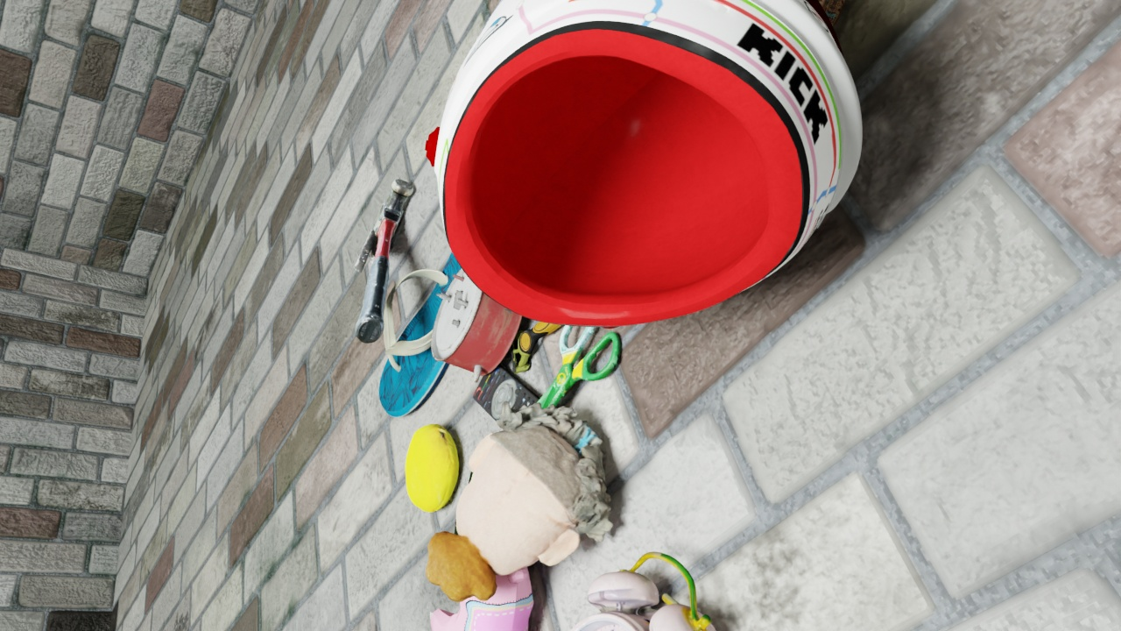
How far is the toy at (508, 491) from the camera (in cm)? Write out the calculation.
Opposite edges: (572, 409), (450, 598)
Physical size ≈ 17.9 cm
Size in pixels = √((572 - 450)² + (598 - 409)²) = 225 px
Focal length ≈ 800 px
Distance from the camera = focal length · physical size / size in pixels = 800 · 17.9 / 225 = 63.6 cm
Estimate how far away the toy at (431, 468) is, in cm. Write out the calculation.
Opposite edges: (431, 424), (431, 512)
Physical size ≈ 9.5 cm
Size in pixels = 512 - 424 = 88 px
Distance from the camera = focal length · physical size / size in pixels = 800 · 9.5 / 88 = 86.4 cm
